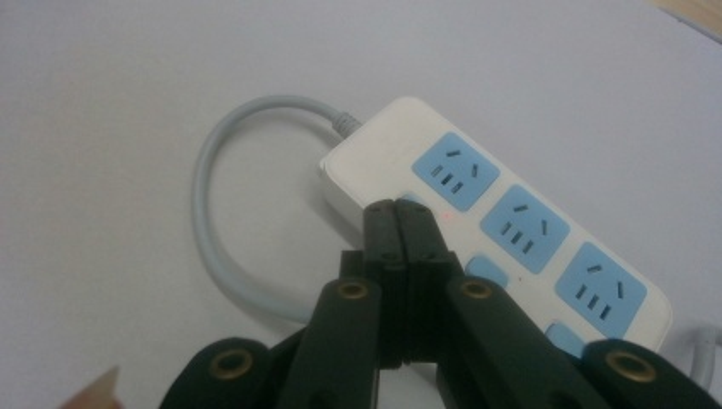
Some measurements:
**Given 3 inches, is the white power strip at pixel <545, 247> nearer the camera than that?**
No.

